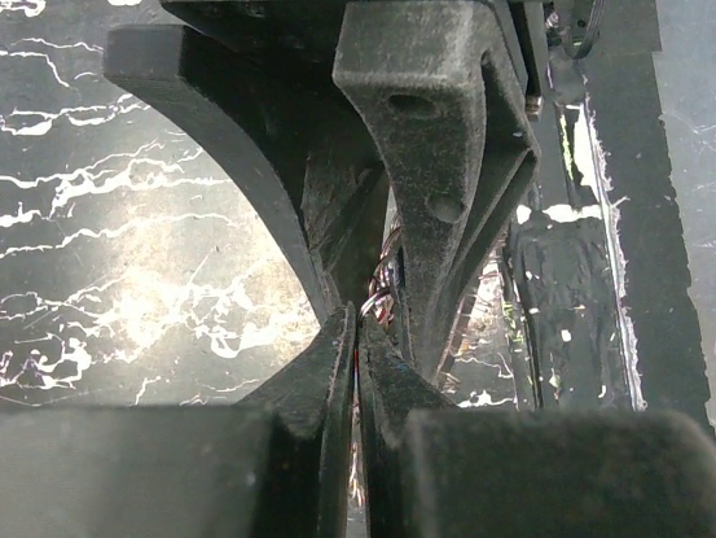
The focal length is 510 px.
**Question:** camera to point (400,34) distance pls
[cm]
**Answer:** Its depth is about 7 centimetres.

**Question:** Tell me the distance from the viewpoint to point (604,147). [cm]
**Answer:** Close to 37 centimetres.

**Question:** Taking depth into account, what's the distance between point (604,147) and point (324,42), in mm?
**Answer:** Just about 339 millimetres.

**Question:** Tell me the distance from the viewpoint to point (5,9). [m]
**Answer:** I'd say 0.40 metres.

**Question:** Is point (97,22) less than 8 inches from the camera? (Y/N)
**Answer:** N

